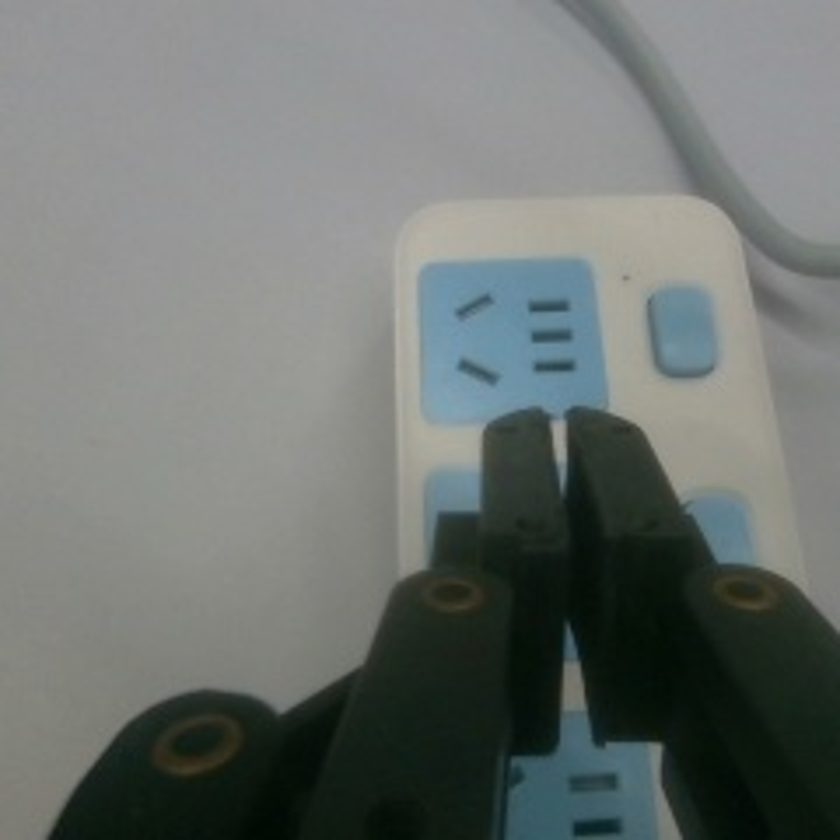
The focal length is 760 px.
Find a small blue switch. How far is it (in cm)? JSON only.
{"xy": [684, 327], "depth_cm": 14.8}
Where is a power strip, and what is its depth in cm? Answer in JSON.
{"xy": [575, 302], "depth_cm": 14.9}
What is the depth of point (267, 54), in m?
0.203
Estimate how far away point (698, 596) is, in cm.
6.9
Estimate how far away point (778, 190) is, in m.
0.196
